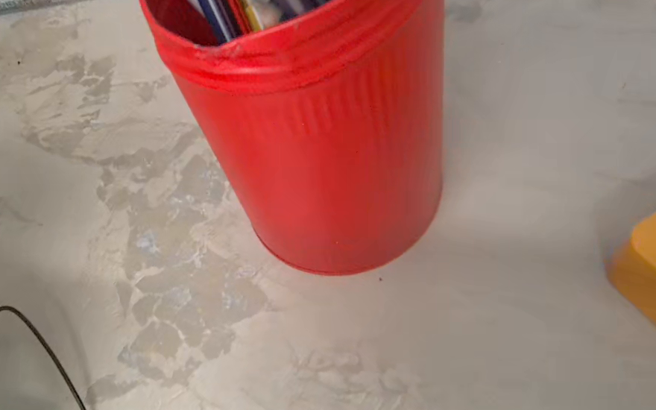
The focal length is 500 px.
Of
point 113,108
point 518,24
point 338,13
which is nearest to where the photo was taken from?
point 338,13

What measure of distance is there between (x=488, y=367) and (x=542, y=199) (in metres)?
0.085

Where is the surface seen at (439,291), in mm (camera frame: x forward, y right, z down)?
(268, 50, 39)

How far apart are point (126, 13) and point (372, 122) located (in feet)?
1.144

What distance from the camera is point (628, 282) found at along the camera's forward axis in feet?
0.819

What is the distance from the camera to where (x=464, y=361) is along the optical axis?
0.821 feet

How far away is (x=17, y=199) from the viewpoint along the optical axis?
348 millimetres

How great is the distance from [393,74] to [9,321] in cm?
27.8

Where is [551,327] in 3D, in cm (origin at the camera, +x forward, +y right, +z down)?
(25.4, 9.1, 5.1)

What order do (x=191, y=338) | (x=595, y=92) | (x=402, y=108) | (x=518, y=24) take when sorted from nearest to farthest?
1. (x=402, y=108)
2. (x=191, y=338)
3. (x=595, y=92)
4. (x=518, y=24)

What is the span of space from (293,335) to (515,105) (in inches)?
6.68

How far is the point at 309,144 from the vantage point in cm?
19.6

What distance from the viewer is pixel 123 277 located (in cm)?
29.7

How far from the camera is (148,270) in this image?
29.7 centimetres

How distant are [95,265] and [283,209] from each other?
15.2cm

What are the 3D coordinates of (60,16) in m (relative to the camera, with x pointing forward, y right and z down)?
(0.468, -0.270, -0.182)

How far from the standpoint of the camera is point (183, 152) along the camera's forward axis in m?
0.344

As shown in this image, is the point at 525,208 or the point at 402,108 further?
the point at 525,208

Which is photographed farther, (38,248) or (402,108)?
(38,248)

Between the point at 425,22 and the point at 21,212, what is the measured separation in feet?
1.019

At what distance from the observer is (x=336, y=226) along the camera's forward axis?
24.5 cm

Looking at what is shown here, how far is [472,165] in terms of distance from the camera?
303mm

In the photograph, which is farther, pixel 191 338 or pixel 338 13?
pixel 191 338
